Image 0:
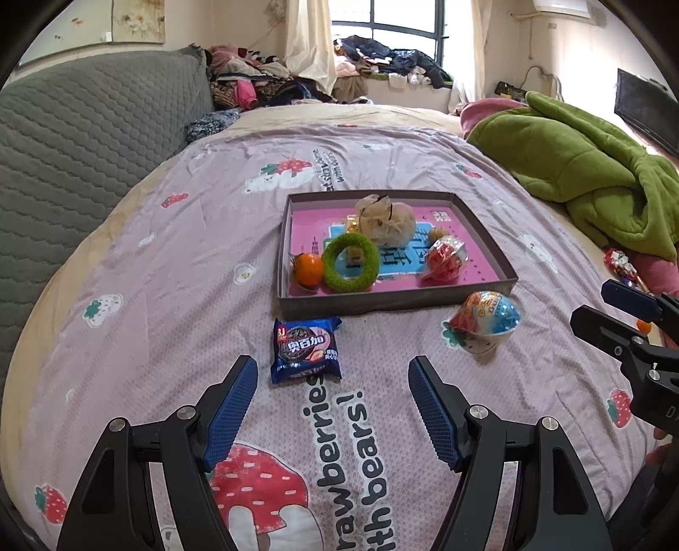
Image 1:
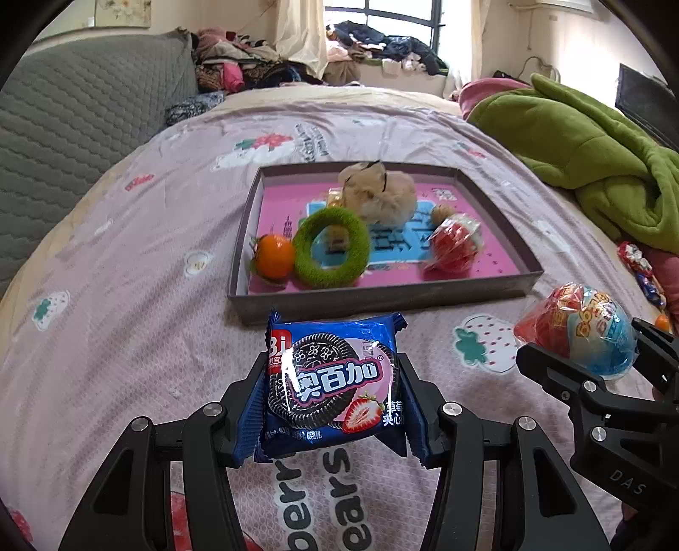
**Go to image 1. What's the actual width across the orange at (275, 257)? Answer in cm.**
3.4 cm

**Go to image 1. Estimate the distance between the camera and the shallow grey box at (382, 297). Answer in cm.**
19.8 cm

